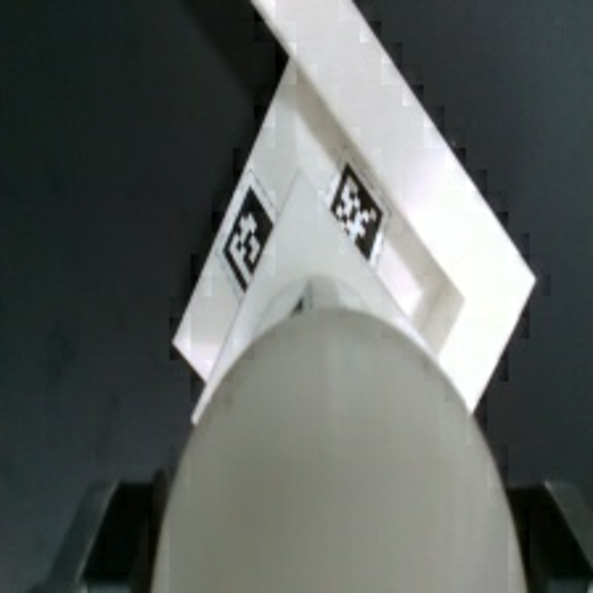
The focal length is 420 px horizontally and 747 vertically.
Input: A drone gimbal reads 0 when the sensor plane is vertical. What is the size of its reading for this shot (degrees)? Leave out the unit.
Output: 76
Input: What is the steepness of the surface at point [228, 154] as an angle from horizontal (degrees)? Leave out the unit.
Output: 0
